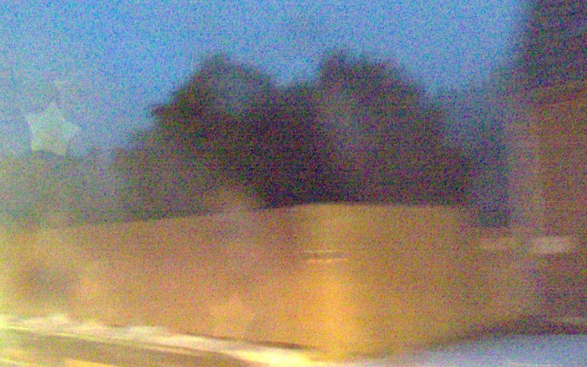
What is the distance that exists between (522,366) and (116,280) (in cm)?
672

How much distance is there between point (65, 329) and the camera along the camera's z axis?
12.0m

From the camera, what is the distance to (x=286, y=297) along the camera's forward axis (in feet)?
28.5

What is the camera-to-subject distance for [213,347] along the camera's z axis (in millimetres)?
9536

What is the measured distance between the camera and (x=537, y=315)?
11976 millimetres

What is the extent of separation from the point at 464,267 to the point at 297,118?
849 centimetres

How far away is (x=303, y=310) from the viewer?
8505mm

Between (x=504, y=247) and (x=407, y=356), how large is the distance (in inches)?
132

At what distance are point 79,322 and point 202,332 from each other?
3.61 m

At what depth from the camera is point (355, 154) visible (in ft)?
64.1

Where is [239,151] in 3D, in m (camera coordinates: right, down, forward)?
(-1.23, -0.69, 16.00)

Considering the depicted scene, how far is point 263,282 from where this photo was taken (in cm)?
901

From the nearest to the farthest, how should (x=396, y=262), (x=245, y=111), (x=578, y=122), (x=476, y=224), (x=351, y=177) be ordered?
(x=396, y=262), (x=476, y=224), (x=578, y=122), (x=245, y=111), (x=351, y=177)

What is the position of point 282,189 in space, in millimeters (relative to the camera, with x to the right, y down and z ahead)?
(-267, 163, 16515)

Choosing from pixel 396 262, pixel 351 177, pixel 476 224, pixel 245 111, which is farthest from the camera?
pixel 351 177

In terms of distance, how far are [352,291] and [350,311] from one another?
0.26m

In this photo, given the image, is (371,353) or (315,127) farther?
(315,127)

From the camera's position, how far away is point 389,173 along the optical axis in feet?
64.3

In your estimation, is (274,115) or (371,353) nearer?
(371,353)

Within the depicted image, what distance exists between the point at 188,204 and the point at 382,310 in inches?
300

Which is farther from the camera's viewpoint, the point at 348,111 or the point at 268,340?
the point at 348,111

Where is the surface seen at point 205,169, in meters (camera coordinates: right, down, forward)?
(-1.95, -0.28, 15.36)

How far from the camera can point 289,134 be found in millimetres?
17315
